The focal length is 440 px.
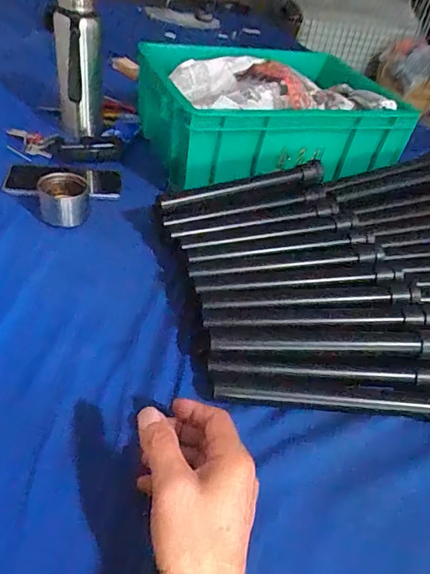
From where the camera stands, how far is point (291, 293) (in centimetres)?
48.2

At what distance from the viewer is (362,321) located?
1.511 feet

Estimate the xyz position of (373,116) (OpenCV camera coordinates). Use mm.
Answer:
(239, -258, 666)

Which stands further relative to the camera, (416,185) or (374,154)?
(374,154)

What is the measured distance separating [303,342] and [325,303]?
67 millimetres

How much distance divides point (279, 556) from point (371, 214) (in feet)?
1.489

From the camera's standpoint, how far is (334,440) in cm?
40.0

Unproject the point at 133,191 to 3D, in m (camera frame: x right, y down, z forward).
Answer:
(-0.133, -0.156, 0.720)

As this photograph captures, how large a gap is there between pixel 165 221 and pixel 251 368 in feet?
0.761

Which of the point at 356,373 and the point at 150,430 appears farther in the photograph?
the point at 356,373

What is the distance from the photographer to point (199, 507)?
0.265m

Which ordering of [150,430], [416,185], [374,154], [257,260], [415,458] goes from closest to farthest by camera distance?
1. [150,430]
2. [415,458]
3. [257,260]
4. [416,185]
5. [374,154]

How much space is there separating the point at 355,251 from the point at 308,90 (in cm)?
33.3

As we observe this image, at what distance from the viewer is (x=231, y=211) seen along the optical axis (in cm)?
58.7

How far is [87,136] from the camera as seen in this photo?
2.428ft

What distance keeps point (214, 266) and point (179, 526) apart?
0.979 ft

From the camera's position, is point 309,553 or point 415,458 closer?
point 309,553

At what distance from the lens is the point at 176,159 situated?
2.430 feet

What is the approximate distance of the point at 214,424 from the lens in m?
0.318

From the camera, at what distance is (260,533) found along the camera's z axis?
13.43 inches

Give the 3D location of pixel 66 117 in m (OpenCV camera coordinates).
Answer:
(-0.267, -0.304, 0.791)

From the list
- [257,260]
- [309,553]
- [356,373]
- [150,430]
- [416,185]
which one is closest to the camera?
[150,430]

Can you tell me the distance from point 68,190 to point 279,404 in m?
0.379
